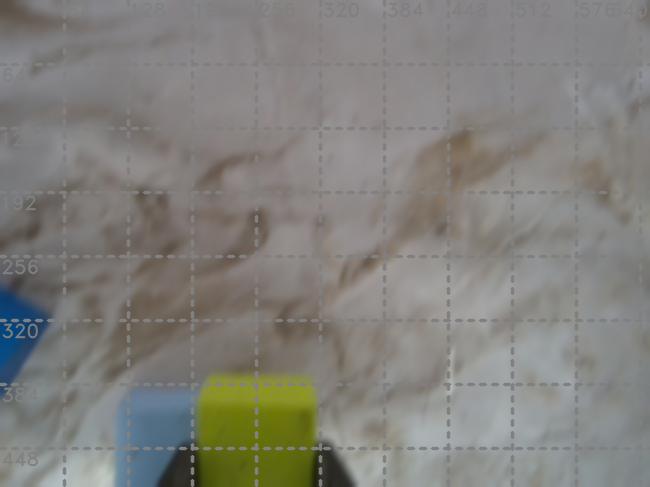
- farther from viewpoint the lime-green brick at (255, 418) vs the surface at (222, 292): the surface at (222, 292)
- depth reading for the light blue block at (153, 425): 3.7 inches
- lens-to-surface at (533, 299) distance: 6.2 inches
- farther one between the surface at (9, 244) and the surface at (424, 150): the surface at (424, 150)
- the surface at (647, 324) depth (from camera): 6.9 inches
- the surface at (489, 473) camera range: 5.8 inches
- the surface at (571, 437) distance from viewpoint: 6.3 inches
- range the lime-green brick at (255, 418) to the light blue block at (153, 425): 1.4 inches
